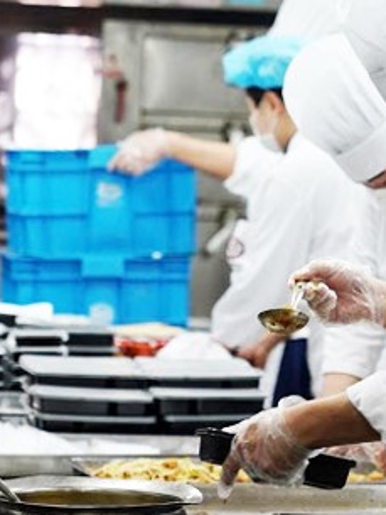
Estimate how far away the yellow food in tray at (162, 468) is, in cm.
302.9
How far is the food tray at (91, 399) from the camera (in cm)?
376.8
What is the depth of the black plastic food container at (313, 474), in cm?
252.5
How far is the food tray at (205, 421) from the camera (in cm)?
379.5
